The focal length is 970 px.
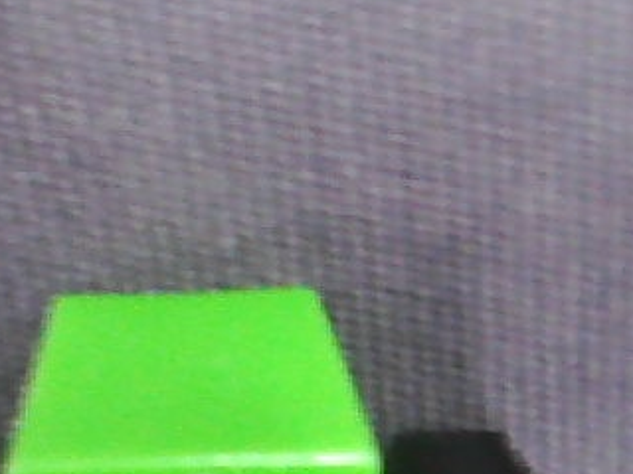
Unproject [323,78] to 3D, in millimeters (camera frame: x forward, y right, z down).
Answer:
(101, 1, -16)

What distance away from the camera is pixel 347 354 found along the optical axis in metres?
0.115

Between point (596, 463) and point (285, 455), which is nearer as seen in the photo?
point (285, 455)

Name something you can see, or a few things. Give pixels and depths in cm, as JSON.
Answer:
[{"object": "conveyor belt", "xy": [161, 30], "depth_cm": 9.7}, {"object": "green block", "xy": [194, 374], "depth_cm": 8.9}]

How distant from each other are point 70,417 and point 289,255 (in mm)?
35

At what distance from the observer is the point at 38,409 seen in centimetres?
8.3

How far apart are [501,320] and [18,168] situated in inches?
2.24

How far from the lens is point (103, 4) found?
9.5 cm

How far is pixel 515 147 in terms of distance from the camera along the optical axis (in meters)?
0.109

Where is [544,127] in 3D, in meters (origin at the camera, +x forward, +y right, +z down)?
(0.109, 0.024, -0.012)

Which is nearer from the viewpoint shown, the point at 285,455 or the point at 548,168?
the point at 285,455

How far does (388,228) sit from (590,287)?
0.024 m

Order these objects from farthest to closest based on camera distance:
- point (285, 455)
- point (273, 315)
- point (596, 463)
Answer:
point (596, 463)
point (273, 315)
point (285, 455)

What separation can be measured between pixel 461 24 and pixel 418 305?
32 millimetres

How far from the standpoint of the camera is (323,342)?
0.095m

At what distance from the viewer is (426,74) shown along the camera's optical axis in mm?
105

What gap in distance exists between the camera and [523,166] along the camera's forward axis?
0.110 m

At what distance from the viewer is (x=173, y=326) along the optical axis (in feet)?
0.319
